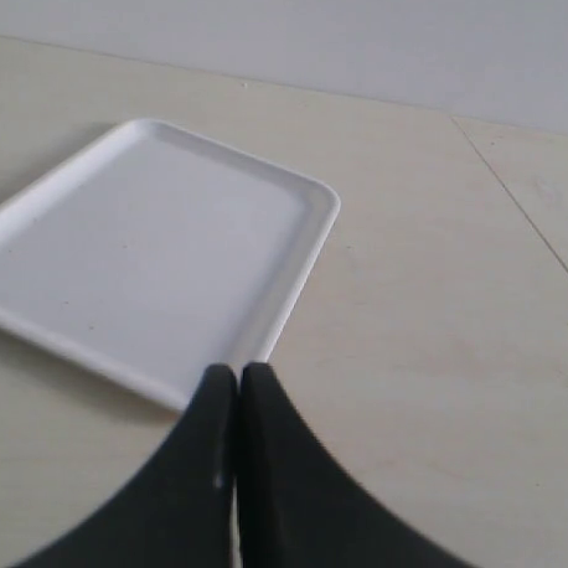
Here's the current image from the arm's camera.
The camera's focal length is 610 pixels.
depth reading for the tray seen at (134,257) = 15.4 inches.
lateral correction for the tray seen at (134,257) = Left.
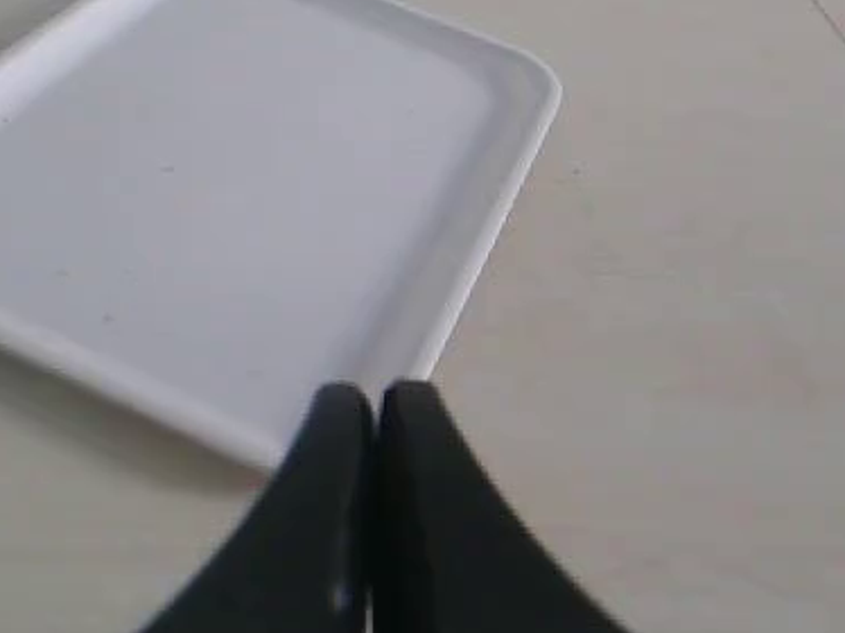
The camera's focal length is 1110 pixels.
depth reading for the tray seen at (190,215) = 15.0 inches.
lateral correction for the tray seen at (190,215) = Left.
